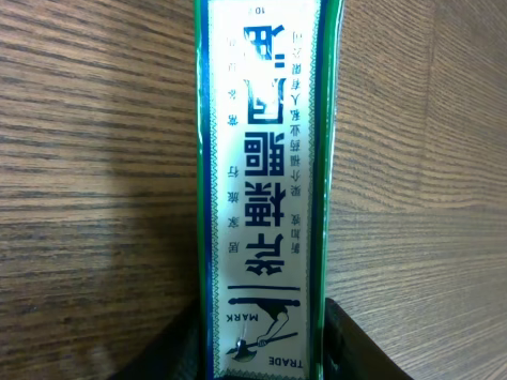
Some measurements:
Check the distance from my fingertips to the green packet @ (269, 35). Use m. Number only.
0.070
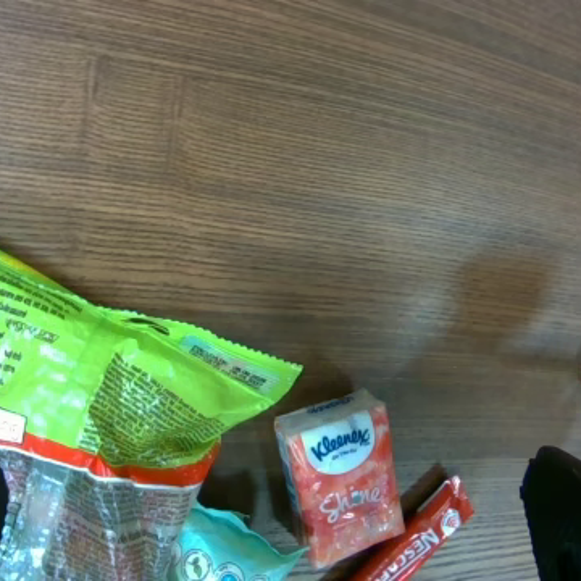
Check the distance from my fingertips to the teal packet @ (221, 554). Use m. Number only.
0.159
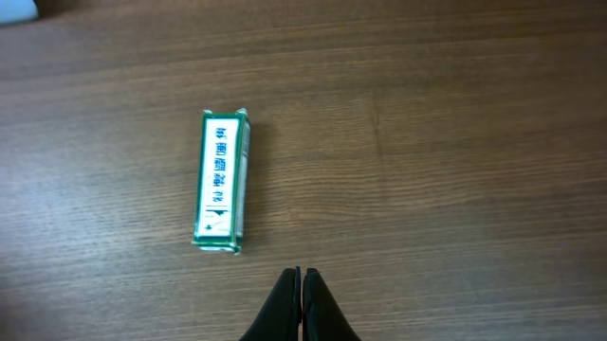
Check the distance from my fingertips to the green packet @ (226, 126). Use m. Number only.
0.150
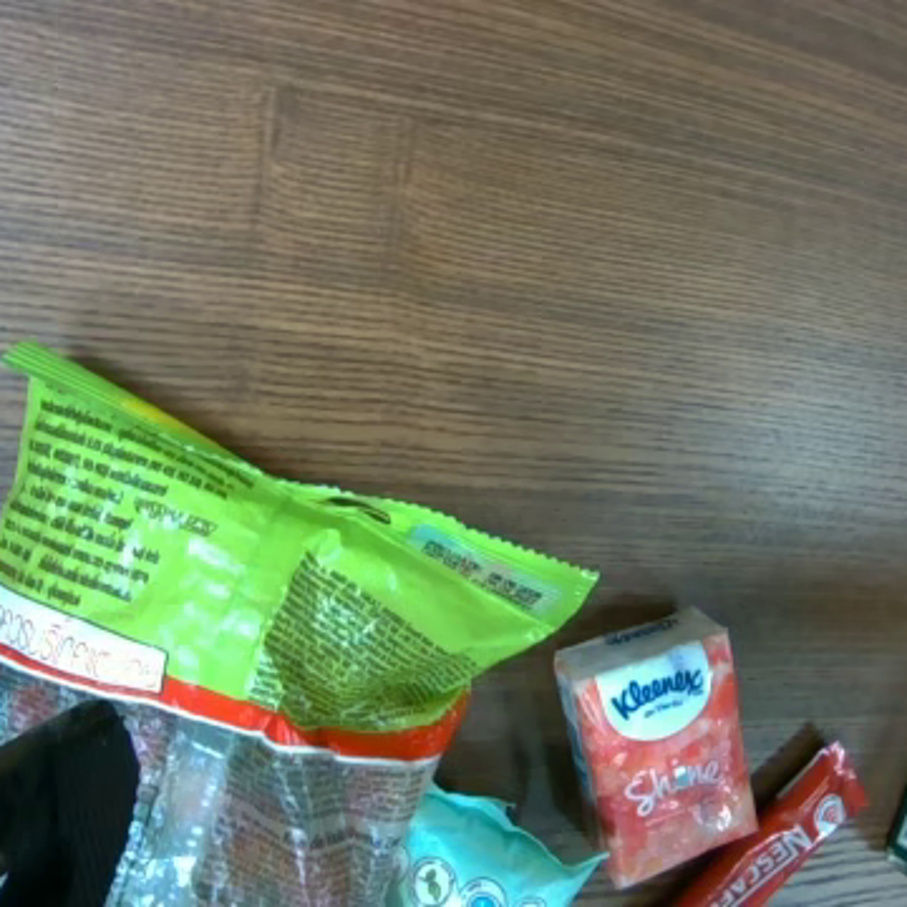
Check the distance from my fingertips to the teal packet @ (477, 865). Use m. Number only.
0.161
